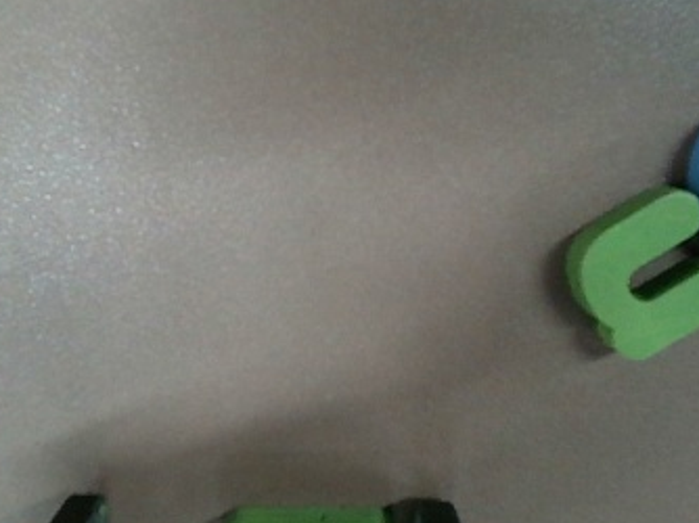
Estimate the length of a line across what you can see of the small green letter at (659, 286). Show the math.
True size ~ 2.5 cm
Opposite edges: (614, 209), (687, 334)
Size in pixels = sqrt((687 - 614)**2 + (334 - 209)**2) = 145 px
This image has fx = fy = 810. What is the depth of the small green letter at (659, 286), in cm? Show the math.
Distance from the camera = focal length * true size / size in pixels = 810 * 2.5 / 145 = 14.0 cm
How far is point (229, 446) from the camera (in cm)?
15.1
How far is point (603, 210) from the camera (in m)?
0.142
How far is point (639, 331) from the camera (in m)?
0.138
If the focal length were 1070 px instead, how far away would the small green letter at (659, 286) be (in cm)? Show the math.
Distance from the camera = focal length * true size / size in pixels = 1070 * 2.5 / 145 = 18.4 cm
